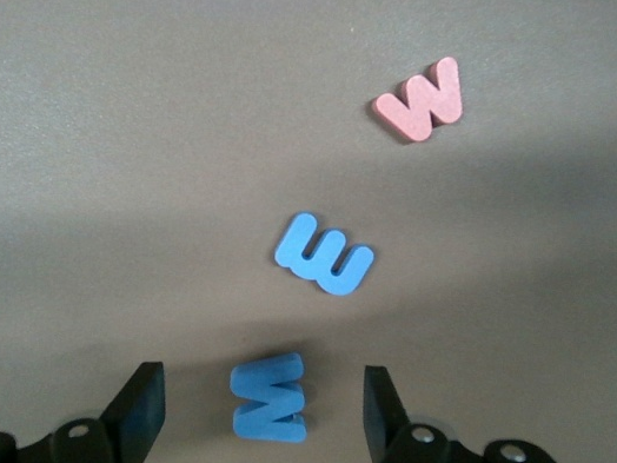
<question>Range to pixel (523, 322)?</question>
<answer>0.21 m</answer>
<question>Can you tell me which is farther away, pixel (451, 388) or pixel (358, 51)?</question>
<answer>Pixel (451, 388)</answer>
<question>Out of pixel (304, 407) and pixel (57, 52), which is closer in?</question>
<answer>Pixel (57, 52)</answer>
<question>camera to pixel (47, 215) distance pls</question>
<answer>0.18 m</answer>
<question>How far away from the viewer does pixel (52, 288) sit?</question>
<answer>0.19 m</answer>
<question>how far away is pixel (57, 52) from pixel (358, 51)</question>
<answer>0.12 m</answer>
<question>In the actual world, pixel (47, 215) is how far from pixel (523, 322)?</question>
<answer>0.21 m</answer>
